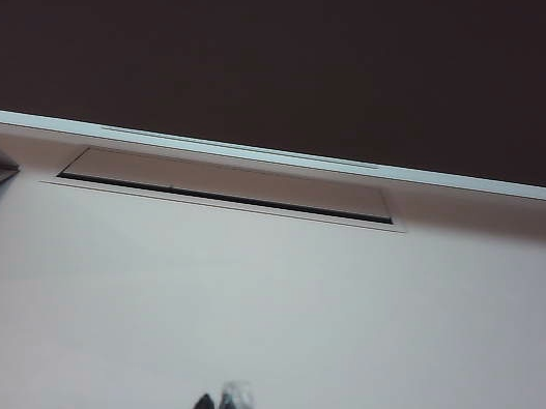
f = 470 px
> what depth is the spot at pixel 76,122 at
61.1 centimeters
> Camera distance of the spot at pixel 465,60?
55.8 centimeters
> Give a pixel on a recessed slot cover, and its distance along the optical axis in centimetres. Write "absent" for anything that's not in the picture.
227,185, 54.3 centimeters
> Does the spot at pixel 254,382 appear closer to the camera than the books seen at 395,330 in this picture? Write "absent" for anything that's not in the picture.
absent
